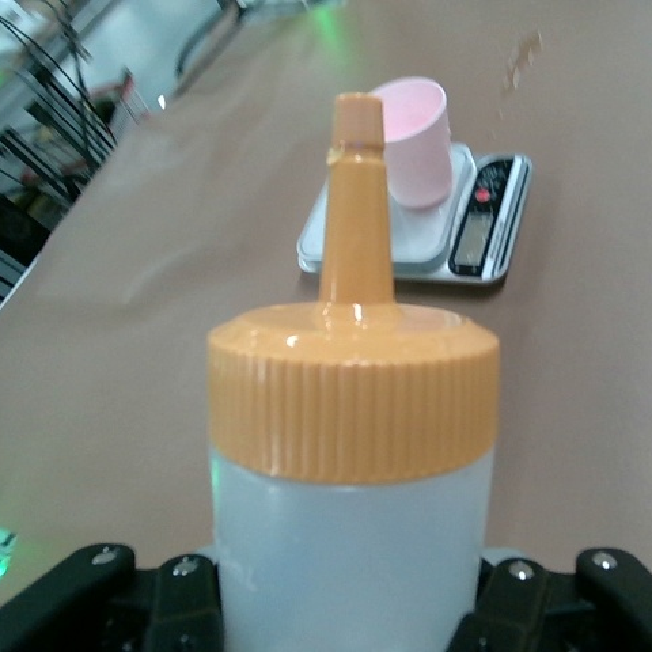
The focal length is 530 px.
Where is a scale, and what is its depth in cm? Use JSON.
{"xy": [459, 241], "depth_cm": 45.2}
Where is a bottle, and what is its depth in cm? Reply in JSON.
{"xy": [353, 400], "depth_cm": 7.3}
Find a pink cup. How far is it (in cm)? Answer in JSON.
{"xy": [417, 155], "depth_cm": 40.6}
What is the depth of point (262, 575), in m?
0.086
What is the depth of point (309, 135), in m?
0.648
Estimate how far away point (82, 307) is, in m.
0.609
